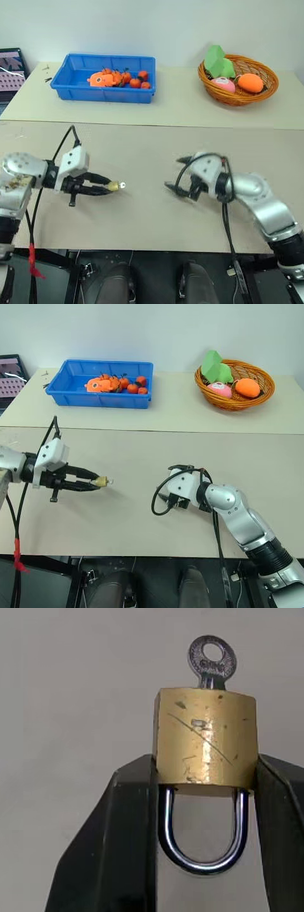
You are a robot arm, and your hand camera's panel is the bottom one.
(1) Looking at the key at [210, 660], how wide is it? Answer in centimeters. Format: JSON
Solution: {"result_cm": 1.1}
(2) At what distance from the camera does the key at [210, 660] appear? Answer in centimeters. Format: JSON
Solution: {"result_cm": 10.4}
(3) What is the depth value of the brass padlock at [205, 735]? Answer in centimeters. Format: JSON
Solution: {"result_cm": 9.4}
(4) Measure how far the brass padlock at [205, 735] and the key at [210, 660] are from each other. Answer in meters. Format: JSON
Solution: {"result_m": 0.020}
